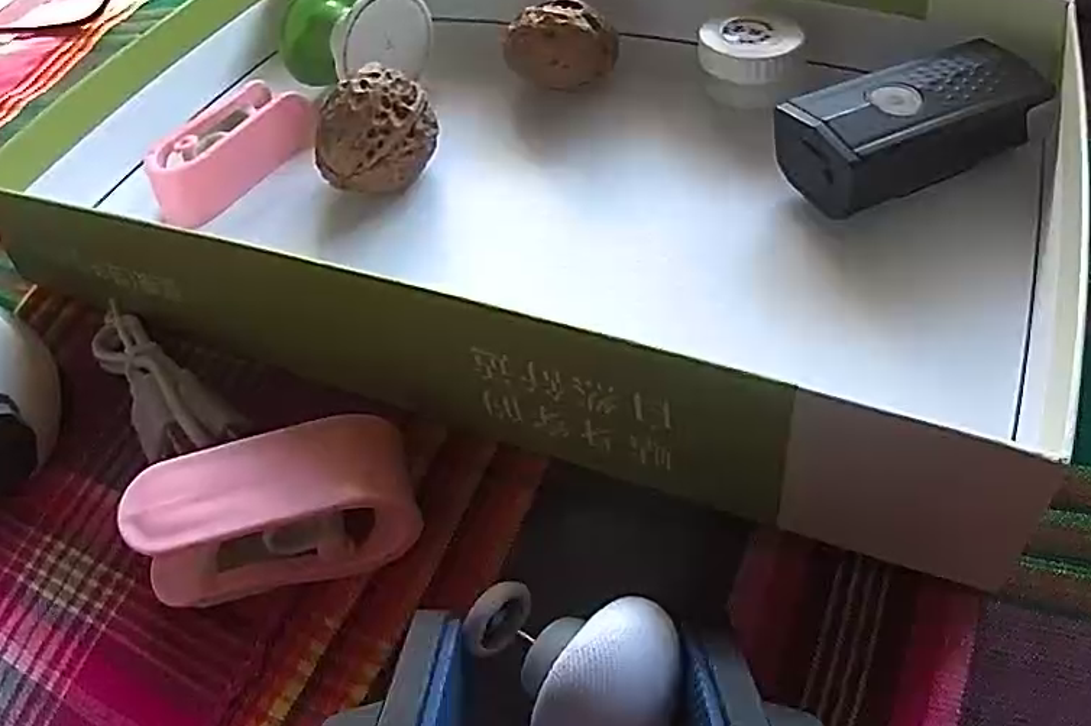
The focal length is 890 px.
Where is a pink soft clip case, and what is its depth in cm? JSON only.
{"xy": [297, 505], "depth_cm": 12.7}
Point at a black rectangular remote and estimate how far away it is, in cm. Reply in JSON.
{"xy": [868, 139], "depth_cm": 16.5}
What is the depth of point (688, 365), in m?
0.116
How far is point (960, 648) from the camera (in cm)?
12.3
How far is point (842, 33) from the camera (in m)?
0.208
